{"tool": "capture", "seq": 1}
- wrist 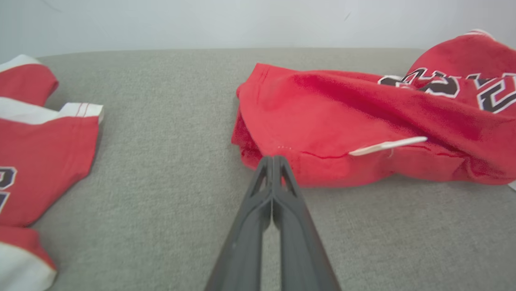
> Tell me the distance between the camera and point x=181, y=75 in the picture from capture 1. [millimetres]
Around 271 mm.
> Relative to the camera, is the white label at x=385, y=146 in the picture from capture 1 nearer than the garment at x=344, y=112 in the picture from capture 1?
Yes.
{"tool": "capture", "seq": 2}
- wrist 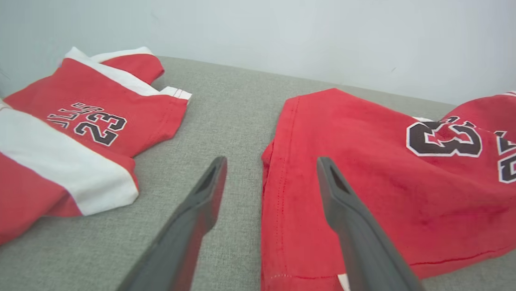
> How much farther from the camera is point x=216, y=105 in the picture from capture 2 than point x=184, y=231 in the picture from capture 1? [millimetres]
128 mm.
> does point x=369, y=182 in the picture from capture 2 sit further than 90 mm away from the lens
Yes.
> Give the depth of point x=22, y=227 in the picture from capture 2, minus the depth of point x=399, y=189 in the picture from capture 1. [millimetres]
-44 mm.
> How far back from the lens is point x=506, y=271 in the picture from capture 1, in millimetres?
Around 156 mm.
